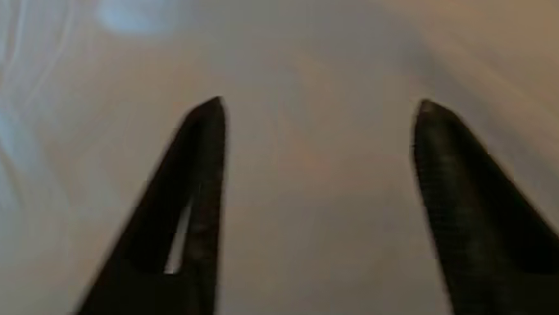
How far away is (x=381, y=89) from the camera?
0.551ft

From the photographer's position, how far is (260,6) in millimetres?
189

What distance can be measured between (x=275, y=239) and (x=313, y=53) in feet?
0.206

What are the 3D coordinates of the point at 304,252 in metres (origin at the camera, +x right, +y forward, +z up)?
(0.008, 0.166, -0.029)

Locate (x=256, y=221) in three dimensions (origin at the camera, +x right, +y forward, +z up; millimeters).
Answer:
(-7, 173, -21)

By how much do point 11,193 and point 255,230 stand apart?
0.106m

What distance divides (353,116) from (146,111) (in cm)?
7.9

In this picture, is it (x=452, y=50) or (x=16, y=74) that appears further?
(x=16, y=74)

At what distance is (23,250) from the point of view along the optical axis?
0.202 metres

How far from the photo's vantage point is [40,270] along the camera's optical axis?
0.645 ft

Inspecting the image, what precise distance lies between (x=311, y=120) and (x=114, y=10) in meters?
0.102

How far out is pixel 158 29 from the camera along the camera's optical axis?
0.205m

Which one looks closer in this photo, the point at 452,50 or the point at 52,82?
the point at 452,50

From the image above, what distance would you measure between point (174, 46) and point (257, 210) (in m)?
0.073

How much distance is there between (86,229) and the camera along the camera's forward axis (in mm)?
194

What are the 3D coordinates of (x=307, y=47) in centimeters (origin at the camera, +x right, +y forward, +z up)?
(1.0, 17.9, 3.7)

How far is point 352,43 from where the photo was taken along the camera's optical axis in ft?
0.571

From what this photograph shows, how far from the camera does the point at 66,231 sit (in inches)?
7.75

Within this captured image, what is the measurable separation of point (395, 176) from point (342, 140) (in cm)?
2.1

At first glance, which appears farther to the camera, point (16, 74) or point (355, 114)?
point (16, 74)

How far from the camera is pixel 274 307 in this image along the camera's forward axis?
165 mm
